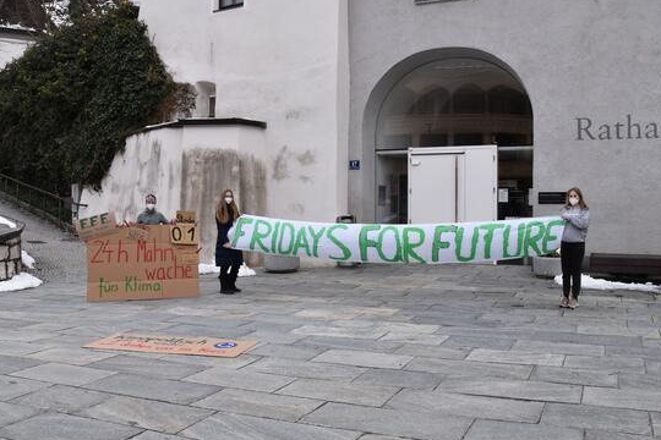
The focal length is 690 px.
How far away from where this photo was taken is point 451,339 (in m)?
7.79

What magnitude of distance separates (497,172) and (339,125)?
385cm

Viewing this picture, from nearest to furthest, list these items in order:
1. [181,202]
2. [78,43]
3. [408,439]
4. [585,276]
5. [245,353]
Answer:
[408,439]
[245,353]
[585,276]
[181,202]
[78,43]

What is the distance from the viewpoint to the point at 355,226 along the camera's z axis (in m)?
11.5

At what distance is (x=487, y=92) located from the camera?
53.7ft

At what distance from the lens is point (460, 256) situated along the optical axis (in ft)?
36.0

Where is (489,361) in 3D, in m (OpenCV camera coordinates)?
(1.55, 1.39, 6.69)

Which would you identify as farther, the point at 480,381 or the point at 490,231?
the point at 490,231

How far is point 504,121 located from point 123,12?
1180 cm

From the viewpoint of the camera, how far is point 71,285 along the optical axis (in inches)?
529

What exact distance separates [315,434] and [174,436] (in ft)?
3.12

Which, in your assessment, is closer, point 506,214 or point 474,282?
point 474,282

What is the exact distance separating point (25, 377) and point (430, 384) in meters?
3.62

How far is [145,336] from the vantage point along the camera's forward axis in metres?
8.09

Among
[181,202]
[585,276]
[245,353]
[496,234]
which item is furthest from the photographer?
[181,202]

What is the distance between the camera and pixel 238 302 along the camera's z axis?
10834 mm

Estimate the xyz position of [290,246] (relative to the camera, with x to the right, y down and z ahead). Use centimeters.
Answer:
(-68, 45, 1187)

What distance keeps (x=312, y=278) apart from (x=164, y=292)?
366 cm

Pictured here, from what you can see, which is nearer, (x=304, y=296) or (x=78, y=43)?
(x=304, y=296)

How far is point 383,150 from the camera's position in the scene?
17242mm

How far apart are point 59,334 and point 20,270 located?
19.4 feet

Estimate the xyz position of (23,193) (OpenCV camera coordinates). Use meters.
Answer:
(-11.13, -0.95, 25.50)

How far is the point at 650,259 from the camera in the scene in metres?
12.5
